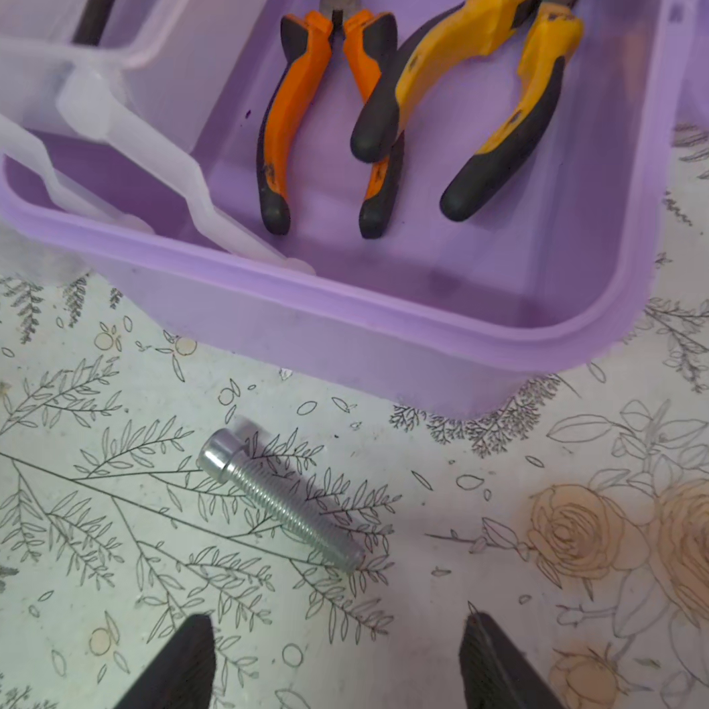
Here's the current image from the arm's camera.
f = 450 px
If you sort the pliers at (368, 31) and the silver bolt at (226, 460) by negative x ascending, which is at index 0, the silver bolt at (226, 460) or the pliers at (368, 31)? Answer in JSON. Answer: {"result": "the pliers"}
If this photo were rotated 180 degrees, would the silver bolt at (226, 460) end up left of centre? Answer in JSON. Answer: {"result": "no"}
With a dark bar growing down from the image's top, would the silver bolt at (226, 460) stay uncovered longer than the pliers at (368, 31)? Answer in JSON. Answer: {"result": "yes"}
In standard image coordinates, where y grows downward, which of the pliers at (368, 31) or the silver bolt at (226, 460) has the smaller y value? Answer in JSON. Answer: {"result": "the pliers"}
